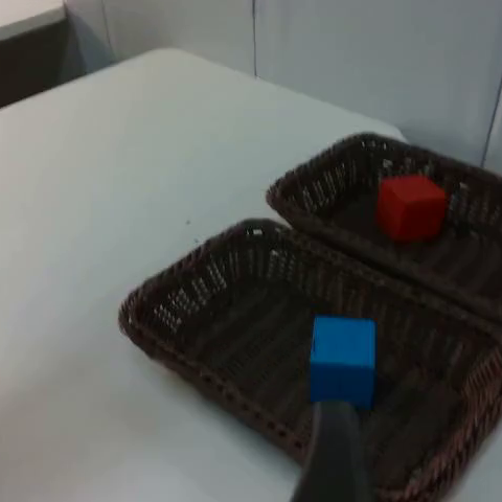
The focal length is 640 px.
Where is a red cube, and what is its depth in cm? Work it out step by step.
Pixel: (410, 203)
Endpoints: (377, 208), (446, 208)
Apparent size = 446 - 377 = 69 px
True size ≈ 6.9 cm
Depth = focal length · true size / apparent size = 640 · 6.9 / 69 = 64.0 cm
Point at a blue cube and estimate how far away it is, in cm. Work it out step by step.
Pixel: (342, 356)
Endpoints: (310, 360), (374, 364)
Apparent size = √((374 - 310)² + (364 - 360)²) = 64 px
True size ≈ 4.8 cm
Depth = focal length · true size / apparent size = 640 · 4.8 / 64 = 48.0 cm
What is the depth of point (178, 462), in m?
0.482
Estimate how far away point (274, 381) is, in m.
0.527
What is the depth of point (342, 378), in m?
0.485
